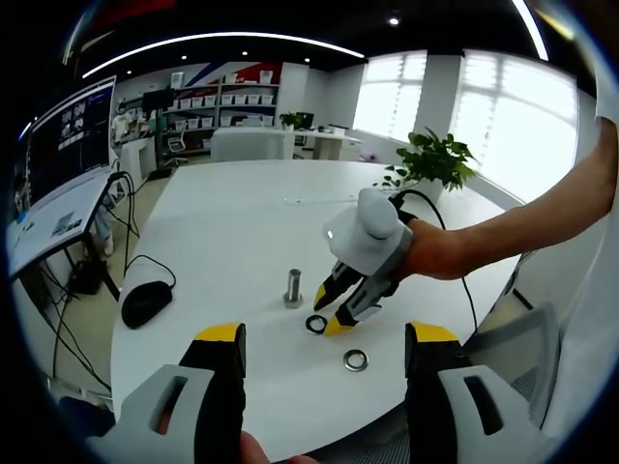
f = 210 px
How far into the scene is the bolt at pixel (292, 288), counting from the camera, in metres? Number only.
0.30
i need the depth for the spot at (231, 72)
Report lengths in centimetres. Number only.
333
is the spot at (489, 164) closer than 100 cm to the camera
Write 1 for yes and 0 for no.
0
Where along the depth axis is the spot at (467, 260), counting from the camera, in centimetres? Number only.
18
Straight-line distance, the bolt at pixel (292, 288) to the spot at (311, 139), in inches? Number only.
159
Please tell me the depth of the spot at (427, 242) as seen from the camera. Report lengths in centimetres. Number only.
20
